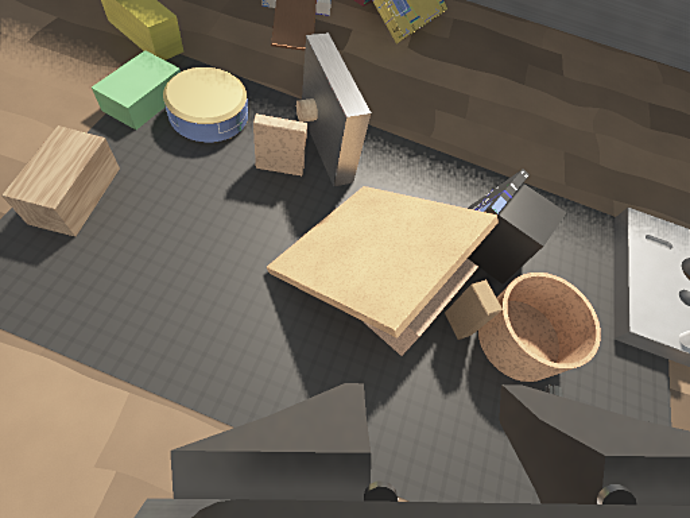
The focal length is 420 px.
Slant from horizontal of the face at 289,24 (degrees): 11
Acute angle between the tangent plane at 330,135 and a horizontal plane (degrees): 90
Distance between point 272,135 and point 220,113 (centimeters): 7
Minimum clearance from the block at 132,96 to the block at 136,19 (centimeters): 2
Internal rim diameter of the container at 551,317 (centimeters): 8
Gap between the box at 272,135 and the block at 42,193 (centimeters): 13
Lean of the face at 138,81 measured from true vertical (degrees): 90
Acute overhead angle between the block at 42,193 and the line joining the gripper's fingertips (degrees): 79
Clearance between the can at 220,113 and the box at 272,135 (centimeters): 4
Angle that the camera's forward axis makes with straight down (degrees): 30
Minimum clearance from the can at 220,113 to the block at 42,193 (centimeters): 7
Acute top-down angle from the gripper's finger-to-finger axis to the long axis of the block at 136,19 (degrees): 42
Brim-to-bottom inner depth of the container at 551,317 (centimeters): 5
